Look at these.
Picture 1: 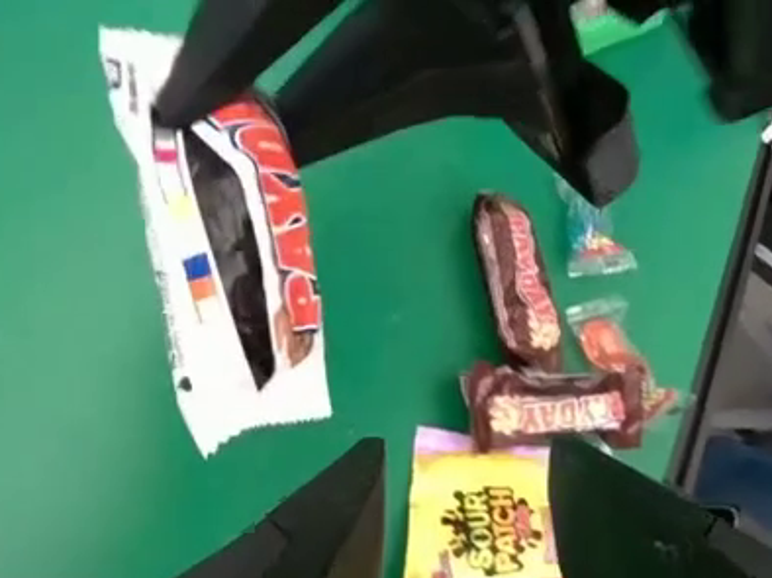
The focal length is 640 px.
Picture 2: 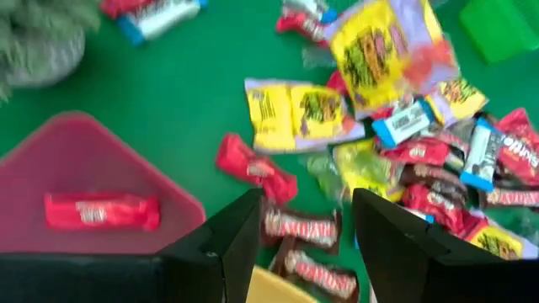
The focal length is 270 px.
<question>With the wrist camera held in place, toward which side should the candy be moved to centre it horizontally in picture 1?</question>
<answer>left</answer>
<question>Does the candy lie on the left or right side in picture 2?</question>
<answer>left</answer>
